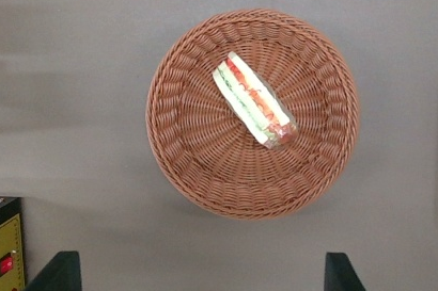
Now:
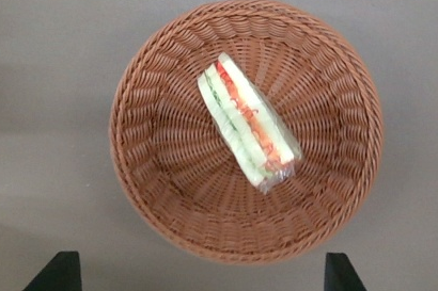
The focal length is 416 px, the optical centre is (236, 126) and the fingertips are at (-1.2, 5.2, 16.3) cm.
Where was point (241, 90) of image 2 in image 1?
[247, 76]
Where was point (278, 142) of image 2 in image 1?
[277, 111]
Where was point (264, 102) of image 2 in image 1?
[265, 85]
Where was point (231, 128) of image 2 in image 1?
[240, 105]
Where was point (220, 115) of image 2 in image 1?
[232, 97]
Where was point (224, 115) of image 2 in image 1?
[235, 96]
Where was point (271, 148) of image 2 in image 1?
[272, 115]
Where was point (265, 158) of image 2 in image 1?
[268, 122]
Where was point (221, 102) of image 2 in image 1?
[232, 87]
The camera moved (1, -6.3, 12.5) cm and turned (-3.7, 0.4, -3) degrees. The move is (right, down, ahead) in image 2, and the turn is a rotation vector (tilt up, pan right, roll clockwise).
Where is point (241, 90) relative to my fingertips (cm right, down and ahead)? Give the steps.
In image 1: (247, 76)
Lens distortion: small
With the camera's turn undone = (247, 76) rotated by (3.7, -0.4, 3) degrees = (248, 49)
Disparity in y = 49 - 90 = -41 px
Pixels from centre = 49 - 126 = -77 px
Depth = (focal length * move down - pixels from centre * move ahead) / disparity = (416 * (-6.3) - (-77) * 12.5) / (-41) = (-2620.8 - (-962.5)) / (-41) = -1658.3 / (-41) = 40.4 cm
Right of the camera = (x - centre x) * depth / focal length = (241 - 236) * 40.4 / 416 = 0.5 cm
Down from the camera = (y - centre y) * depth / focal length = (90 - 126) * 40.4 / 416 = -3.5 cm
From the fingertips = (right, down, depth) - fingertips = (0.5, -3.5, 40.4) - (-1.2, 5.2, 16.3) = (1.7, -8.7, 24.1) cm
Is that point where the fingertips would close? no
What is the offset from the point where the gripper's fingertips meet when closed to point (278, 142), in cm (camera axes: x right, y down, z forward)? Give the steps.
In image 1: (277, 111)
Lens distortion: small
With the camera's turn undone = (277, 111) rotated by (3.7, -0.4, 3) degrees = (276, 86)
Disparity in y = 86 - 142 = -56 px
Pixels from centre = 86 - 126 = -40 px
Depth = (focal length * move down - pixels from centre * move ahead) / disparity = (416 * (-6.3) - (-40) * 12.5) / (-56) = (-2620.8 - (-500)) / (-56) = -2120.8 / (-56) = 37.9 cm
Right of the camera = (x - centre x) * depth / focal length = (278 - 236) * 37.9 / 416 = 3.8 cm
Down from the camera = (y - centre y) * depth / focal length = (142 - 126) * 37.9 / 416 = 1.5 cm
From the fingertips = (right, down, depth) - fingertips = (3.8, 1.5, 37.9) - (-1.2, 5.2, 16.3) = (5.0, -3.7, 21.6) cm
Is that point where the fingertips would close? no
